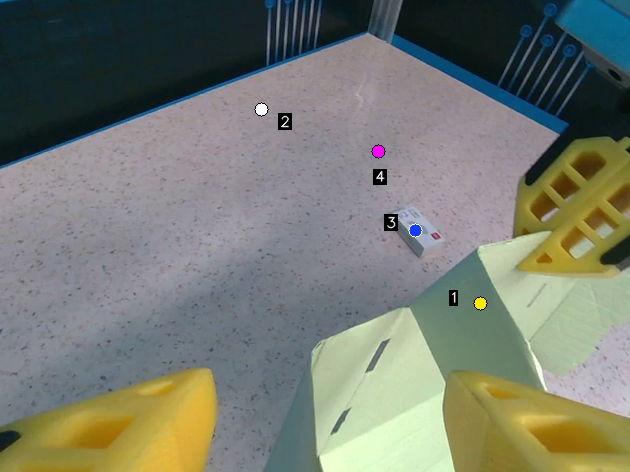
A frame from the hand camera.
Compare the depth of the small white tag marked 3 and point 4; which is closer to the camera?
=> small white tag marked 3
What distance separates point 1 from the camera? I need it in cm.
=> 13.2
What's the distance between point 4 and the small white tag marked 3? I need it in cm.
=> 15.1
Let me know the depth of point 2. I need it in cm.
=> 56.9
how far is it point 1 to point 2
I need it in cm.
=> 49.4
